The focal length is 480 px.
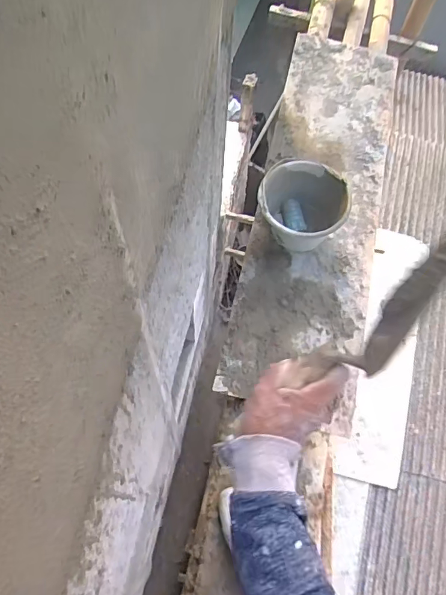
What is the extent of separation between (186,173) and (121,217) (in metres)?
0.679

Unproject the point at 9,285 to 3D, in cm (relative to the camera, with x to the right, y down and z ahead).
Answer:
(-28.2, -1.6, 62.9)

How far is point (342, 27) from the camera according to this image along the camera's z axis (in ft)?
5.799

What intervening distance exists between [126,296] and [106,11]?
66.3 cm

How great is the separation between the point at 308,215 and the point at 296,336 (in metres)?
0.355

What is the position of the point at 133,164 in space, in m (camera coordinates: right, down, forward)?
(-0.198, -0.293, 1.049)

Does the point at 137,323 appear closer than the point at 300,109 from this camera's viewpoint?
Yes

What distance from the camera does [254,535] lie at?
0.417m

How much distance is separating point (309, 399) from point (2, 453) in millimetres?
498

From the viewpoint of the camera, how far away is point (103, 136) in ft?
2.779

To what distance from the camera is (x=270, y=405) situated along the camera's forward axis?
459mm

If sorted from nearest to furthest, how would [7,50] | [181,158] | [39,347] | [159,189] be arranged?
[7,50]
[39,347]
[159,189]
[181,158]

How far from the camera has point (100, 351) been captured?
43.58 inches

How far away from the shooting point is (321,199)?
136.4cm

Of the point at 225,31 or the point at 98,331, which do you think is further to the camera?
the point at 225,31

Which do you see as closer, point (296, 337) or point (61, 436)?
point (61, 436)

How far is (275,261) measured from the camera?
56.06 inches

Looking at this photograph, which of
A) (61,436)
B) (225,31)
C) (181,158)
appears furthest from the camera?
(225,31)

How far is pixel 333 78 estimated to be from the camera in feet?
5.340

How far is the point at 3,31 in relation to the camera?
0.507 metres

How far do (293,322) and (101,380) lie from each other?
1.824 ft

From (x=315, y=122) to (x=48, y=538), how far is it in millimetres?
1417

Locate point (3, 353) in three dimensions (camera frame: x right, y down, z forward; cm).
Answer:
(-30.1, 7.6, 65.4)
